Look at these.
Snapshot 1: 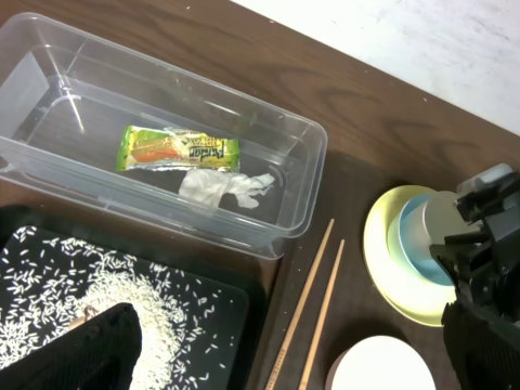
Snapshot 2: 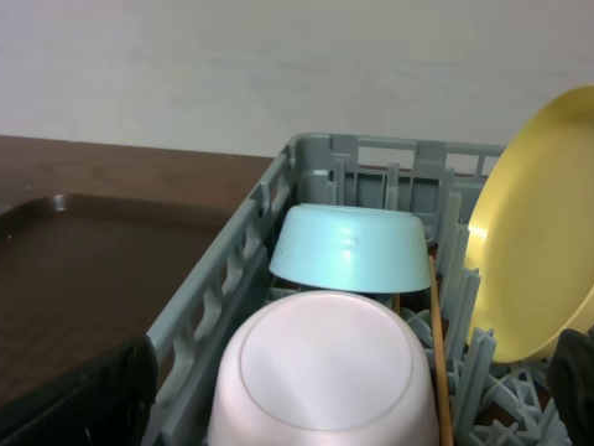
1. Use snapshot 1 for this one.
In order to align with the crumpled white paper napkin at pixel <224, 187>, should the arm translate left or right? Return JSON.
{"value": "left"}
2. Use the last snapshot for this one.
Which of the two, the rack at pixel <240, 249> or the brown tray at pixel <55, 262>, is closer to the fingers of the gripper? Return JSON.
{"value": "rack"}
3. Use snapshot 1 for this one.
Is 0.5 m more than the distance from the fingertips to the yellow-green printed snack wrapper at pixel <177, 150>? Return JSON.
{"value": true}
